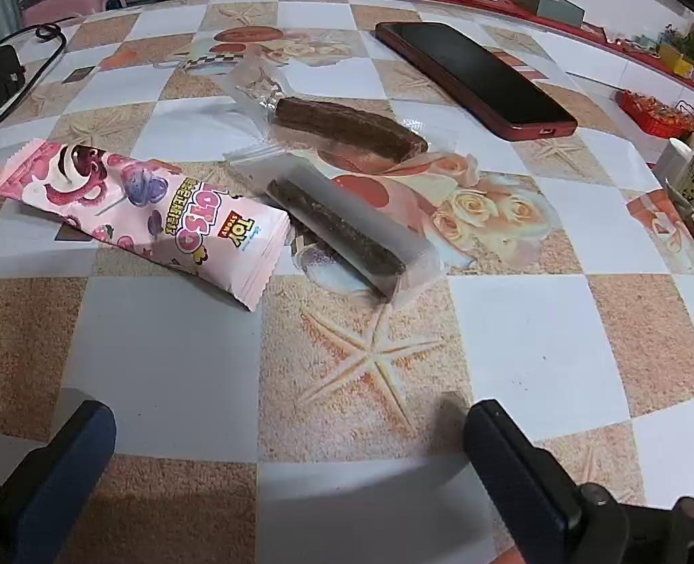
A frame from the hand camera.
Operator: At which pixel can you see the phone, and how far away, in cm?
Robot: (474, 81), 23 cm
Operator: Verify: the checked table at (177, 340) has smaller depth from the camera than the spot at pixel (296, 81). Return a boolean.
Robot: True
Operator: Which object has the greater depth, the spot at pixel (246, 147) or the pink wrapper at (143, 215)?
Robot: spot at pixel (246, 147)
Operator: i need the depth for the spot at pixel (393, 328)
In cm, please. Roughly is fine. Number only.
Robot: 13
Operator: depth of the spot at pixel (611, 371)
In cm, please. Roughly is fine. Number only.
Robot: 13
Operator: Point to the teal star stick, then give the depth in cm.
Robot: Can't see any teal star stick.
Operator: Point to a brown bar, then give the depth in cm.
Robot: (349, 128), 18 cm
